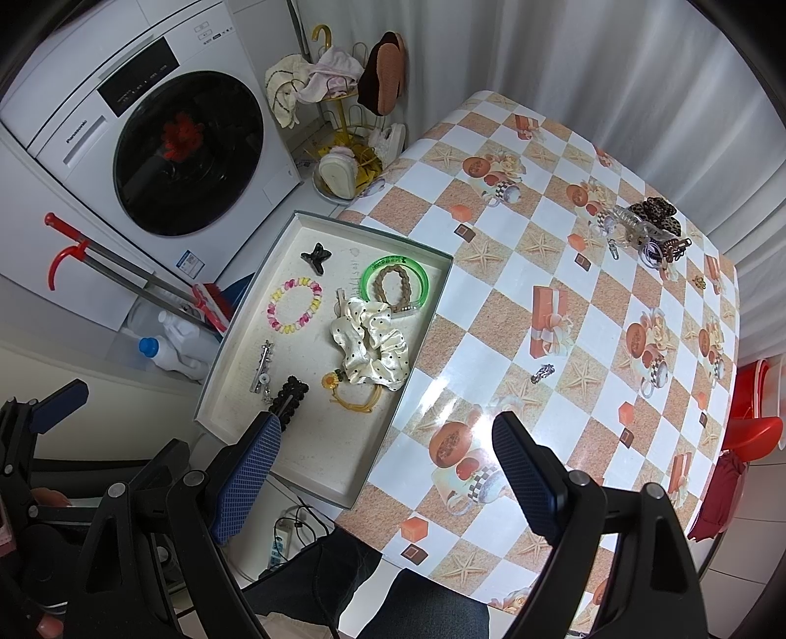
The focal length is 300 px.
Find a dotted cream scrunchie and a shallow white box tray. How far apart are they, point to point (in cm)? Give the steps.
Dotted cream scrunchie: pixel (358, 316), depth ≈ 30.3 cm
Shallow white box tray: pixel (331, 445), depth ≈ 31.2 cm
Gap in the image plane ≈ 14.2 cm
Depth gap = 31.2 - 30.3 = 0.9 cm
Distance = √(gap in the image plane² + depth gap²) = √(14.2² + 0.9²) = 14.2 cm
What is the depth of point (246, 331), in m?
0.35
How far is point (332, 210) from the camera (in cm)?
108.1
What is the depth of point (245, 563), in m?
0.74
